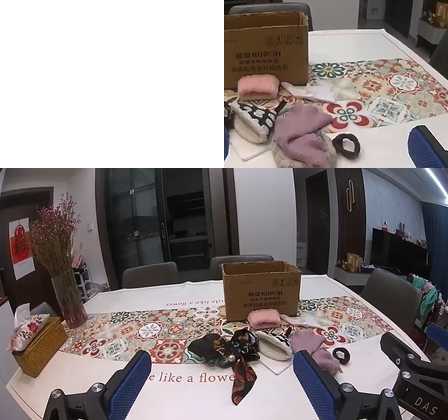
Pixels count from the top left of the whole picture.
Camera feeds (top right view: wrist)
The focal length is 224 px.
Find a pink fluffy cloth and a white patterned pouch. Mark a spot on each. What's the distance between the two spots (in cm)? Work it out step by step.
Pink fluffy cloth: pixel (257, 87), depth ≈ 47.2 cm
White patterned pouch: pixel (256, 121), depth ≈ 35.7 cm
Gap in the image plane ≈ 5.3 cm
Depth gap = 47.2 - 35.7 = 11.5 cm
Total distance = sqrt(gap in the image plane^2 + depth gap^2) = sqrt(5.3^2 + 11.5^2) = 12.7 cm
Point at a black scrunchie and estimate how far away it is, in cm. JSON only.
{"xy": [347, 146], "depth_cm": 36.8}
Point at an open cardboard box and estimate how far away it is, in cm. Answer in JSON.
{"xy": [258, 50], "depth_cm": 48.6}
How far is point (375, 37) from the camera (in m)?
0.876
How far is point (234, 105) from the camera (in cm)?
38.8
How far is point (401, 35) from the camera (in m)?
3.159
